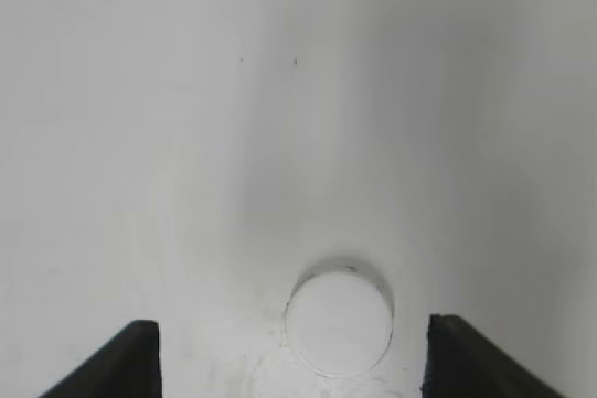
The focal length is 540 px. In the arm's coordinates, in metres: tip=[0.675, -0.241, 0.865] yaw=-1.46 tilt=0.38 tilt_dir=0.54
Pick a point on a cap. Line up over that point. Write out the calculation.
Cap: at (339, 324)
Going straight down, the gripper lands at: (325, 295)
Offset right in the picture: about 0.005 m
Offset up in the picture: about -0.011 m
Picture right, in the arm's axes = (cos(yaw), sin(yaw)) = (cos(-1.46), sin(-1.46)) = (0.111, -0.994)
Picture up, in the arm's axes = (-sin(yaw), cos(yaw)) = (0.994, 0.111)
Move = offset right * picture right + offset up * picture up = 0.005 * (0.111, -0.994) + (-0.011) * (0.994, 0.111) = (-0.010, -0.006) m
New position = tip + move = (0.675, -0.241) + (-0.010, -0.006) = (0.665, -0.247) m
Distance to move = sqrt((-0.010)^2 + (-0.006)^2) = 0.012 m
Lined up already (within 0.02 m)? 0.012 < 0.02, so yes
